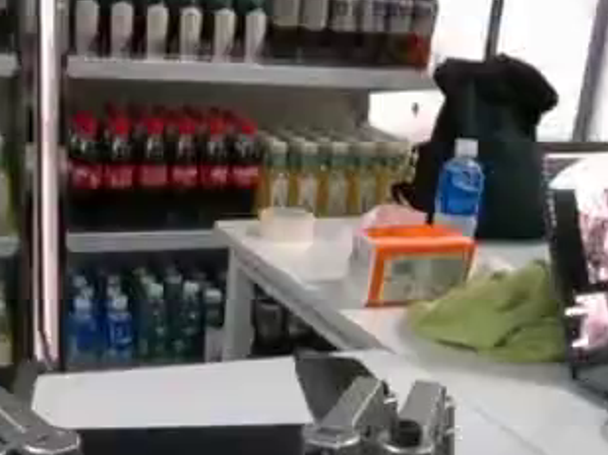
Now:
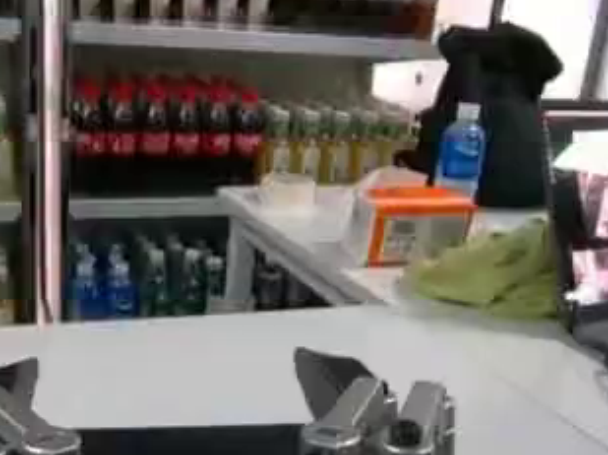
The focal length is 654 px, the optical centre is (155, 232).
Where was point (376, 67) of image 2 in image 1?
[373, 98]
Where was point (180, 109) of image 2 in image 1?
[177, 141]
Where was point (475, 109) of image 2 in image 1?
[472, 144]
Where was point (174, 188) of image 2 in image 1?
[172, 220]
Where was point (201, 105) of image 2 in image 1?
[198, 137]
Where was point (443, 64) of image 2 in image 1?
[439, 95]
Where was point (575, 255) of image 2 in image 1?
[578, 298]
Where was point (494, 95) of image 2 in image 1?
[491, 128]
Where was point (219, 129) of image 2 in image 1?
[216, 161]
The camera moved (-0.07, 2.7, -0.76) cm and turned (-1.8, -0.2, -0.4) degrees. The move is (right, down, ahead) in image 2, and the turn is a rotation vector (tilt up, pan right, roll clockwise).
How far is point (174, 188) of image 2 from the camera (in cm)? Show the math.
Match in image 1: (172, 220)
Lens distortion: small
Without the rotation = (172, 220) rotated by (1.8, 0.2, 0.4) degrees = (174, 200)
Shift in y = 200 − 188 = 12 px
Pixels from centre = 200 − 232 = -32 px
Depth = (focal length × move down − pixels from centre × move ahead) / shift = (654 × 2.7 − (-32) × (-0.76)) / 12 = (1765.8 − 24.32) / 12 = 1741.48 / 12 = 145.1 cm
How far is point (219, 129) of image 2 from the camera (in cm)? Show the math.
Match in image 1: (216, 161)
Lens distortion: small
Without the rotation = (216, 161) rotated by (1.8, 0.2, 0.4) degrees = (219, 141)
Shift in y = 141 − 129 = 12 px
Pixels from centre = 141 − 232 = -91 px
Depth = (focal length × move down − pixels from centre × move ahead) / shift = (654 × 2.7 − (-91) × (-0.76)) / 12 = (1765.8 − 69.16) / 12 = 1696.64 / 12 = 141.4 cm
